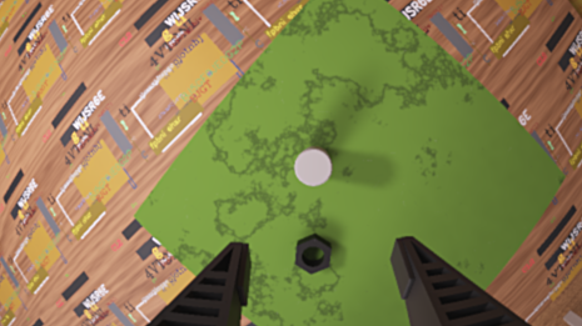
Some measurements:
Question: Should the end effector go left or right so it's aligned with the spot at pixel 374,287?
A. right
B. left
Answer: A. right

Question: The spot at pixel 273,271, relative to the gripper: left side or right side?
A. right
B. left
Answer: B. left

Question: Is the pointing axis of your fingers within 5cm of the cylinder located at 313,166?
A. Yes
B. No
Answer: B. No

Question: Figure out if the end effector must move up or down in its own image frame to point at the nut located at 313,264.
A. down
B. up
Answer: A. down

